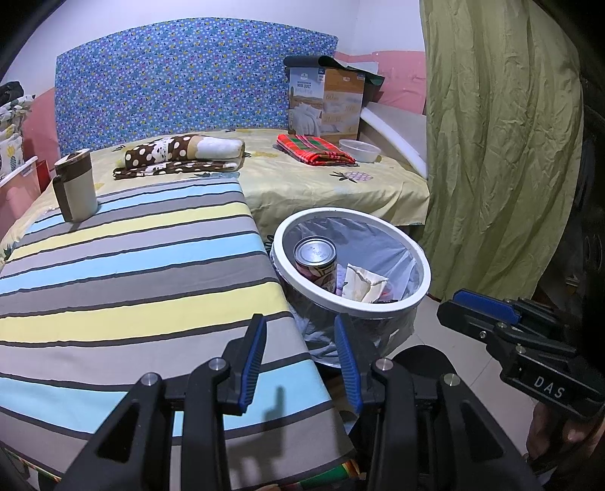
| excess range of the folded red plaid cloth at pixel (314, 148) relative to the surface at (352, 294) | 0.64 meters. |
| range delta the quilt box at pixel (324, 101) minus the folded brown polka-dot blanket at pixel (185, 154) | 0.34 meters. |
| real distance the striped bench at pixel (132, 271) to the folded red plaid cloth at pixel (314, 148) | 0.92 meters. |
